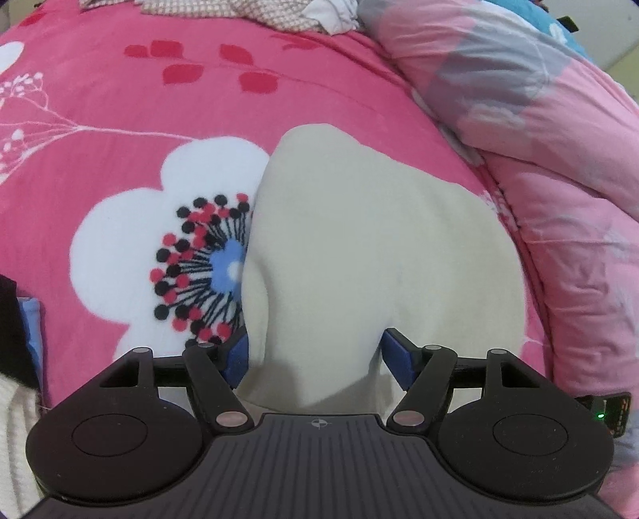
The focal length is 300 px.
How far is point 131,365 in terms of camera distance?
0.077m

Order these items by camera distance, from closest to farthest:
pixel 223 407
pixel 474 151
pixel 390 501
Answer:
pixel 390 501 < pixel 223 407 < pixel 474 151

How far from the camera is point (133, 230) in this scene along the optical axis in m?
0.181

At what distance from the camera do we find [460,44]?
296 mm

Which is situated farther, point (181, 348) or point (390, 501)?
point (181, 348)

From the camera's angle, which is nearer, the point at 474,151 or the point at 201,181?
the point at 201,181

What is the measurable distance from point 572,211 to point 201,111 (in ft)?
1.465

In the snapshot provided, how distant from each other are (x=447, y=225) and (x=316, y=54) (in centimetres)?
32.7

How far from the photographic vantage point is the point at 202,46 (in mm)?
277

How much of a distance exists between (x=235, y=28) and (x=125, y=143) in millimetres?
266

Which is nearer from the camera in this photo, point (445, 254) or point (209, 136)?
point (445, 254)

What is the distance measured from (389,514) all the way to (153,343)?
175 mm

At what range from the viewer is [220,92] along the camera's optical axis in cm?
26.0

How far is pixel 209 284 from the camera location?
0.192 metres

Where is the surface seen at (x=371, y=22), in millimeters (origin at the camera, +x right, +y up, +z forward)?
(92, 437, 411)

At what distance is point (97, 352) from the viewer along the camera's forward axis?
5.66 inches

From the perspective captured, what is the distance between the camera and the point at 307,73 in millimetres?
326

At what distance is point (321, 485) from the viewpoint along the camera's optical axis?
4.1cm

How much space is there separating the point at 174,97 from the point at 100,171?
0.110 meters

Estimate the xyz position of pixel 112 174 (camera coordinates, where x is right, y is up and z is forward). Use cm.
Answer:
(-16.1, 6.8, 18.4)

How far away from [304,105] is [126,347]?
28.9 centimetres

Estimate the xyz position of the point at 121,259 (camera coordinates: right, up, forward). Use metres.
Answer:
(-0.135, 0.002, 0.170)

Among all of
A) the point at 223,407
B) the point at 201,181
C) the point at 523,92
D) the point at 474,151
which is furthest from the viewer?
the point at 474,151
